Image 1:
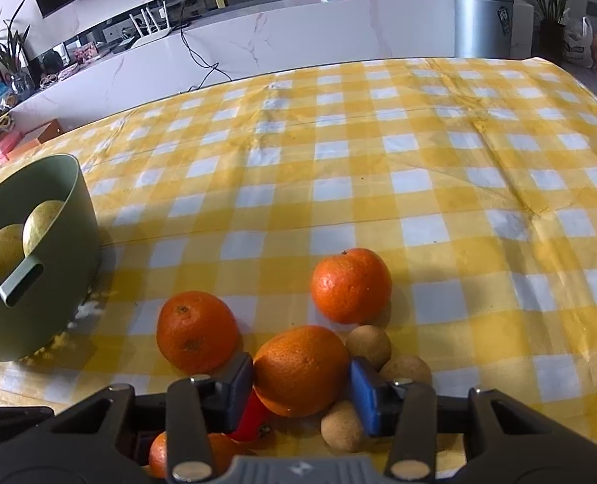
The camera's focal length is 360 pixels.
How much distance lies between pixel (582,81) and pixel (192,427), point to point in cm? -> approx 197.3 cm
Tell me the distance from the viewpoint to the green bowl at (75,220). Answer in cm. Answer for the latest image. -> 22.4 cm from the camera.
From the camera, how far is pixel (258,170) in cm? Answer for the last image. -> That's 32.8 cm.
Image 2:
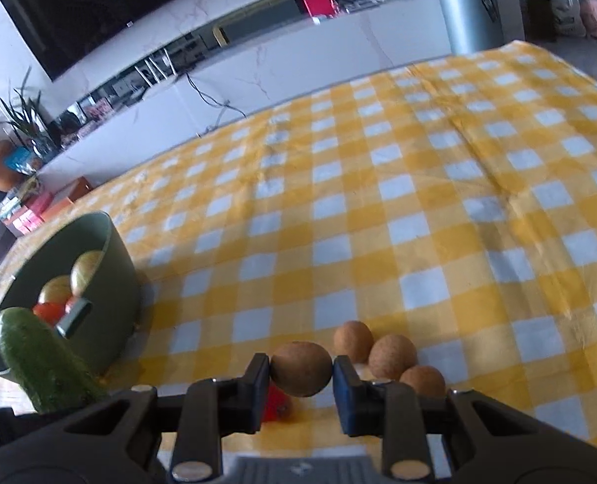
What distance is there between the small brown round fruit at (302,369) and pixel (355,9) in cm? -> My estimate is 172.3 cm.
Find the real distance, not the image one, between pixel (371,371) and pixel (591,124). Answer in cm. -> Best guess: 33.7 cm.
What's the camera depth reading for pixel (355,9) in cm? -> I'd estimate 142.8 cm.
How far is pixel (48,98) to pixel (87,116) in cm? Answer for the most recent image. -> About 31.6 cm apart.
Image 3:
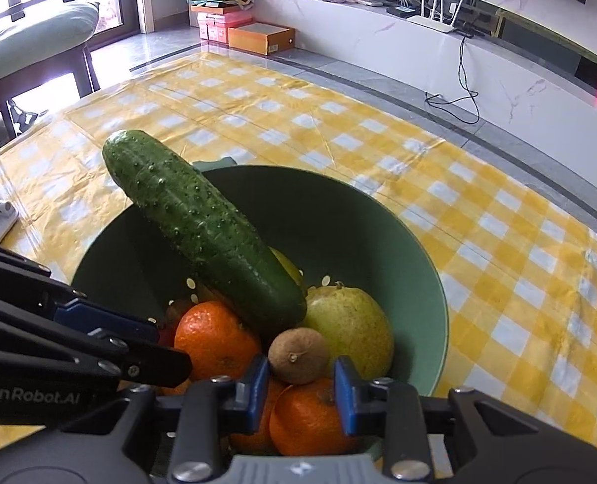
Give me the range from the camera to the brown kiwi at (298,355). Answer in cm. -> It's 15.3 cm away.
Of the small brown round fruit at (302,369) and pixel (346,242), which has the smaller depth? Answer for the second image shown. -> The nearer one is the small brown round fruit at (302,369).
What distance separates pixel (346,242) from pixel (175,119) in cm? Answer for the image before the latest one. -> They're about 171.0 cm apart.
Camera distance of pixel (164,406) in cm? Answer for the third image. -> 8.5 cm from the camera.
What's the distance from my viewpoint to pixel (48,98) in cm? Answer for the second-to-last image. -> The depth is 181.3 cm.
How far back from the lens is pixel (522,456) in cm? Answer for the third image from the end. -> Pixel (522,456) sits about 5.1 cm away.
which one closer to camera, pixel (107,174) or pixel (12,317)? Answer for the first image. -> It looks like pixel (12,317) is nearer.
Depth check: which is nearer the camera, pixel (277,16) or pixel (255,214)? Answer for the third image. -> Looks like pixel (255,214).
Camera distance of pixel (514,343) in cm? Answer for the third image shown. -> Close to 24.8 cm.
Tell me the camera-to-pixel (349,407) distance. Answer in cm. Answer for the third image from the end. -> It's about 14.5 cm away.
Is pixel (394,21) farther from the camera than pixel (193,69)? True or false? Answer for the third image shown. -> True.
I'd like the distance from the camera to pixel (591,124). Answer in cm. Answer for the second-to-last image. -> Somewhere near 28.0 cm.
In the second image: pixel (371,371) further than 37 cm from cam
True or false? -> False.
